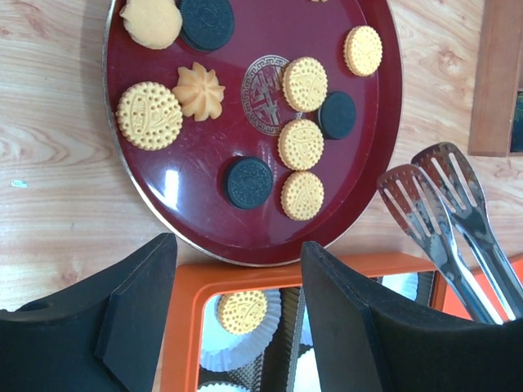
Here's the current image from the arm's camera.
If this photo were printed on thin paper and viewed from the front, which side would the golden cookie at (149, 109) be on, left or right? left
After a horizontal flip (left swapped with right), which half of the image would the golden cookie be in, right or left? right
